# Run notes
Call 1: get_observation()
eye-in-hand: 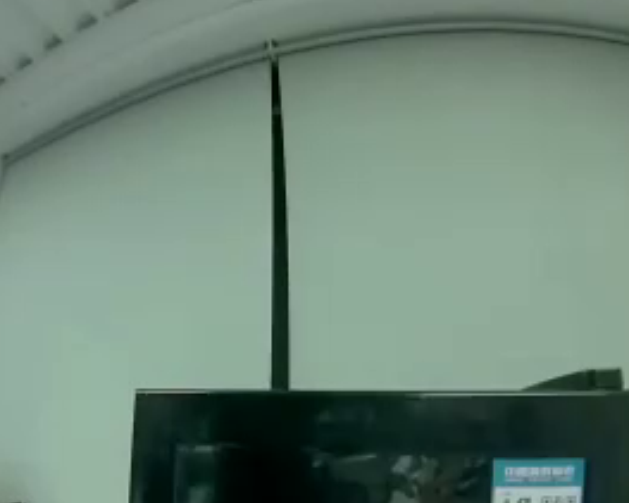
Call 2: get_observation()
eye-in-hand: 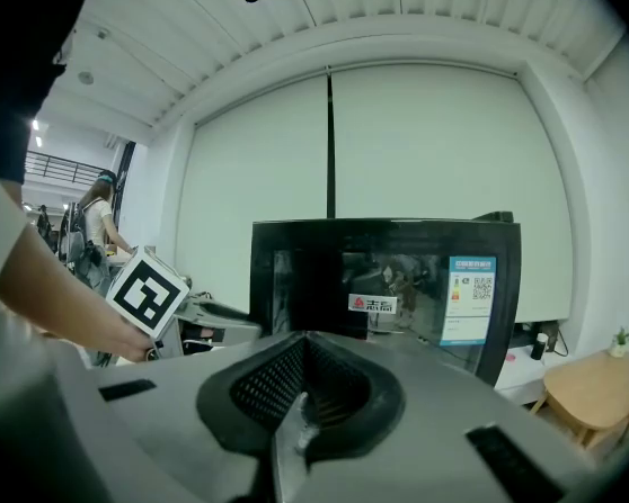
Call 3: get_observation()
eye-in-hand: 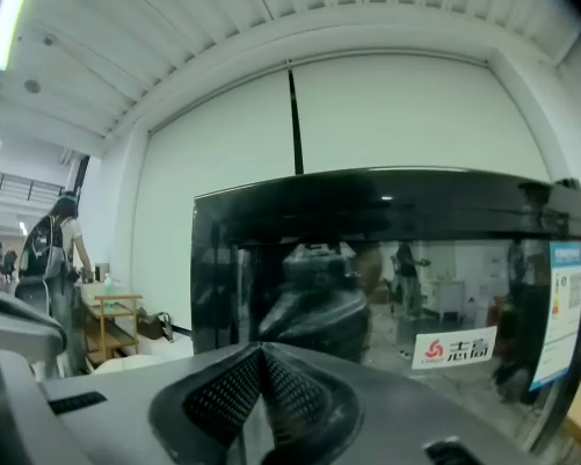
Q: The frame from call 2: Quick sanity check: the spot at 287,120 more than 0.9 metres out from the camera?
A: Yes.
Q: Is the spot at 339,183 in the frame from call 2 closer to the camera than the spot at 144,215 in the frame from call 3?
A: Yes.
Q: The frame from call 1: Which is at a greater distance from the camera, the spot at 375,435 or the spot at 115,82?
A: The spot at 115,82.
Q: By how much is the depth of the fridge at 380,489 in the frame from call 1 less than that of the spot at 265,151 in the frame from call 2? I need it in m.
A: 0.980 metres.
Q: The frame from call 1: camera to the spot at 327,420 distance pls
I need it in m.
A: 0.218 metres.
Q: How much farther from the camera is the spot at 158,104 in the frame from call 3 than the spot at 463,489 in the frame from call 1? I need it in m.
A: 1.075 metres.
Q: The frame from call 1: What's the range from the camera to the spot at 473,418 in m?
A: 0.207 metres.
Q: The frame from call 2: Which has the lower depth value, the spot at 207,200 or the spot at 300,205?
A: The spot at 300,205.
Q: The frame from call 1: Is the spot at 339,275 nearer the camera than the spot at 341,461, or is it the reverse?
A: The spot at 341,461.
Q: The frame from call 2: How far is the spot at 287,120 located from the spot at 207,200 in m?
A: 1.005 metres.
